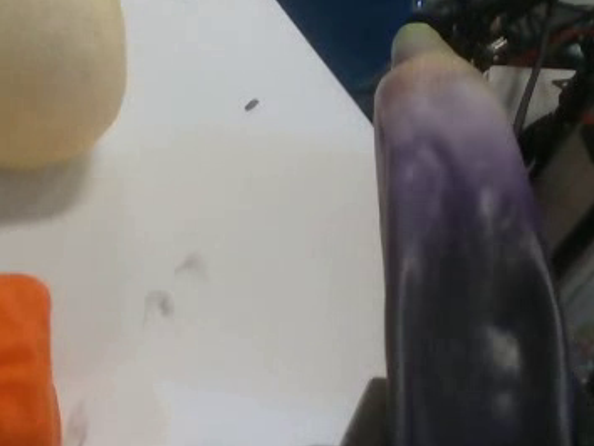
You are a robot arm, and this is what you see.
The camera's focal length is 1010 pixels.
**Question:** Looking at this photo, what's the depth of the cream-coloured pear at (24, 32) in centimeters?
**Answer:** 30.5

**Question:** Can you tell if the eggplant at (470, 326) is more than 30 centimetres away from the camera?
**Answer:** No.

**Question:** Depth to pixel (267, 14), please. (Unit: centimeters)
**Answer:** 45.2

**Question:** between pixel (447, 223) and pixel (235, 131) which is further from camera
**Answer:** pixel (235, 131)

**Question:** Which is nearest the camera out of pixel (99, 77) and pixel (403, 245)?
**Answer:** pixel (403, 245)

